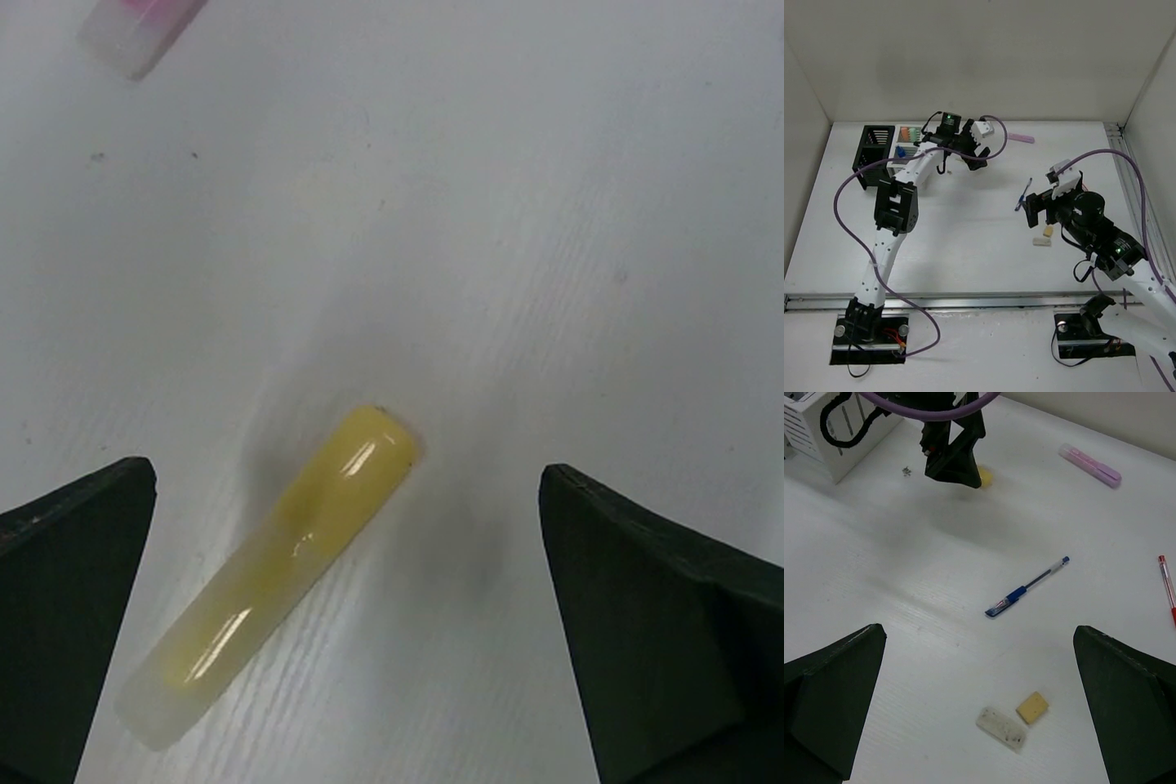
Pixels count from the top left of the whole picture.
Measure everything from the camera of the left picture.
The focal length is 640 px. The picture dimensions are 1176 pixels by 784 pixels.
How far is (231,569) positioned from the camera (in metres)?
0.183

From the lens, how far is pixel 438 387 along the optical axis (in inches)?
7.63

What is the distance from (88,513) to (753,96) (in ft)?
0.711

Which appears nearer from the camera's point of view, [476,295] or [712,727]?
[712,727]

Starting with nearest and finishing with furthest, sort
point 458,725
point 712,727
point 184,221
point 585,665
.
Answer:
point 712,727
point 585,665
point 458,725
point 184,221

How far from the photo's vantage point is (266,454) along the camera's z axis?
0.194 m

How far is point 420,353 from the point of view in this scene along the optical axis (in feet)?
0.641

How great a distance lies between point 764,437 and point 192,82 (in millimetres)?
210

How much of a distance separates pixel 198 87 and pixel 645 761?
0.716 feet

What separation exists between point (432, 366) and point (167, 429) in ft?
0.277

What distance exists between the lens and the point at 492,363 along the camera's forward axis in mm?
194

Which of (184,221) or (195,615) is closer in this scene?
(195,615)

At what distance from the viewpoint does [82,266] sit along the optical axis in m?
0.204

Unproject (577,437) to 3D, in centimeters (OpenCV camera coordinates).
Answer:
(5.4, 1.3, 19.0)

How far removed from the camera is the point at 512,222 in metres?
0.198

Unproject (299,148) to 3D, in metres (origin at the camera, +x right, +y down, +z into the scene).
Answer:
(-0.030, -0.078, 0.204)

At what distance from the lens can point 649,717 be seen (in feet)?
0.302
